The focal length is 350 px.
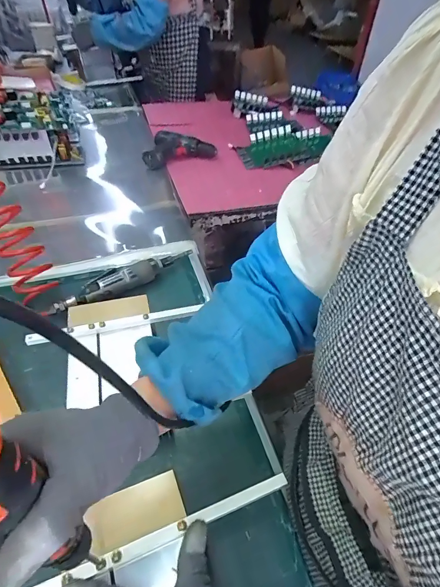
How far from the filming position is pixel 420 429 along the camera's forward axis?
16.9cm

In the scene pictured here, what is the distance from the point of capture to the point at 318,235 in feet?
0.895

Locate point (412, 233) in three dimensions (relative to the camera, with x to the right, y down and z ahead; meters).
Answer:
(0.107, -0.033, 0.194)

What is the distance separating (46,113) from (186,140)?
38.6 centimetres

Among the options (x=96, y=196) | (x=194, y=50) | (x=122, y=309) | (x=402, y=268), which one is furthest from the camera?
(x=194, y=50)

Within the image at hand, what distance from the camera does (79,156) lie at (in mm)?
1053

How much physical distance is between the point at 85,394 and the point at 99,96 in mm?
1349

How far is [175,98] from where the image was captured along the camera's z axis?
1554mm

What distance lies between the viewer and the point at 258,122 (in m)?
1.302

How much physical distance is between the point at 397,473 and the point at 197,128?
1.271 m

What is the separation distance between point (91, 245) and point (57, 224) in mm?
86

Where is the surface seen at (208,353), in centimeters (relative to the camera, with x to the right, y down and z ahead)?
(-0.9, 5.0, 29.3)

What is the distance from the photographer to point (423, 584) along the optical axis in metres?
0.170

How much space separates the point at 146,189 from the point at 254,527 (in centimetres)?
86.6

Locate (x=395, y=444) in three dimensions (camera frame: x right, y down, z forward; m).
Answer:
(0.093, 0.080, 0.182)

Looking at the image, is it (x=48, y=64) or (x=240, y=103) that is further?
(x=48, y=64)

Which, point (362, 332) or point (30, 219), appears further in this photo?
point (30, 219)

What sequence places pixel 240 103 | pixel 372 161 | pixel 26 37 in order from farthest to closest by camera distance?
1. pixel 26 37
2. pixel 240 103
3. pixel 372 161

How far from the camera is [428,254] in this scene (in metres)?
0.185

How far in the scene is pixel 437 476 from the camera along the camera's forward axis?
15.8 cm

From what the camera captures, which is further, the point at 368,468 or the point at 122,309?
the point at 122,309

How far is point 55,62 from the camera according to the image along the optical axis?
1721 millimetres

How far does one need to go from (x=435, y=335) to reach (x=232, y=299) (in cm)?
18.8
